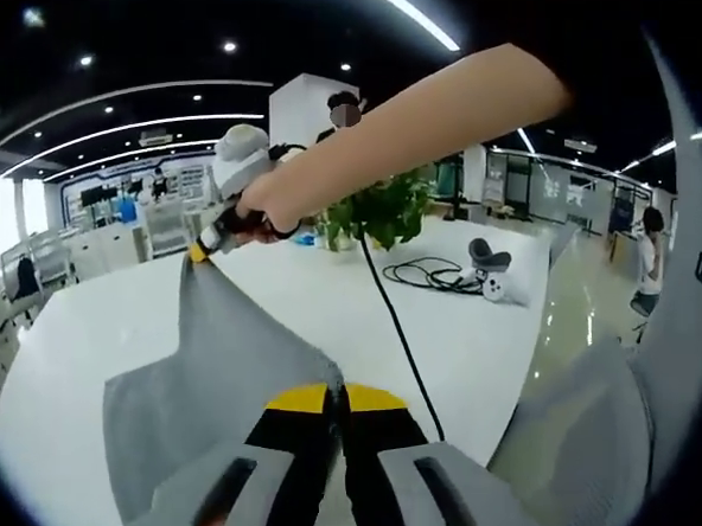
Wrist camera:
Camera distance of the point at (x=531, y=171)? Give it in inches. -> About 194.7 in
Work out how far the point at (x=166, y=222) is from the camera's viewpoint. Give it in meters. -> About 2.099 m
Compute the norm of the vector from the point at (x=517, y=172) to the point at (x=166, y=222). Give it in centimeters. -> About 730.8 cm
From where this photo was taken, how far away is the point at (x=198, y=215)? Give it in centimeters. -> About 233.3 cm
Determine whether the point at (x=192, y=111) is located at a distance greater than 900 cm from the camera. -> No
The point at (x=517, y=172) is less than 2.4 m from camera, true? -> No
